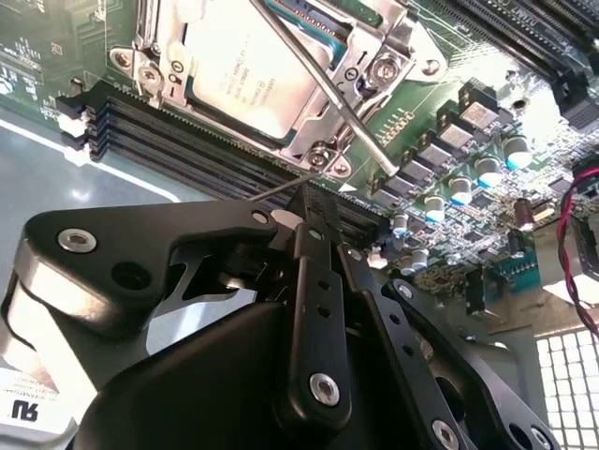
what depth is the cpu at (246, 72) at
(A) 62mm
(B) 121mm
(B)
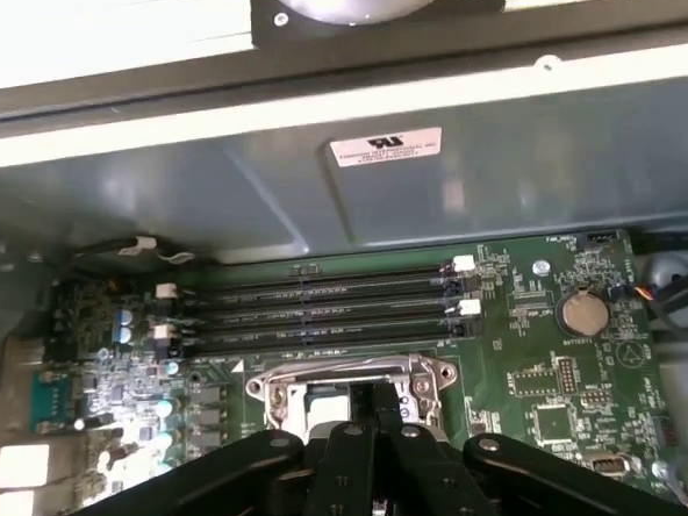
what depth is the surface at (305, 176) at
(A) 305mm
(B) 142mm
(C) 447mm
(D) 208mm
(B)
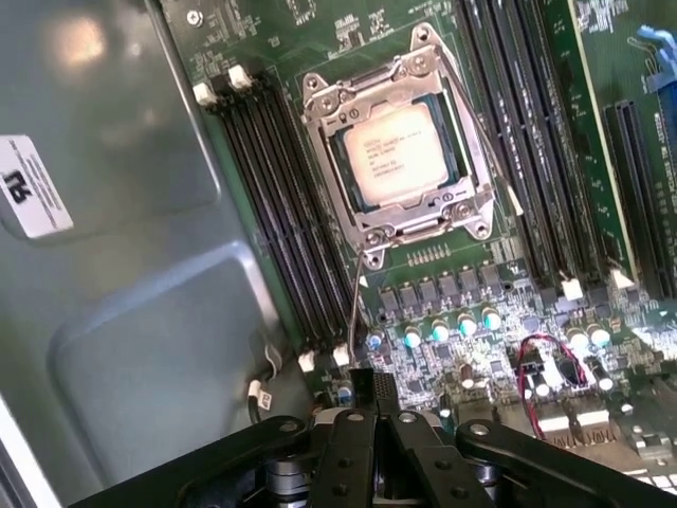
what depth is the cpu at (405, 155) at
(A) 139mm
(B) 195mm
(B)
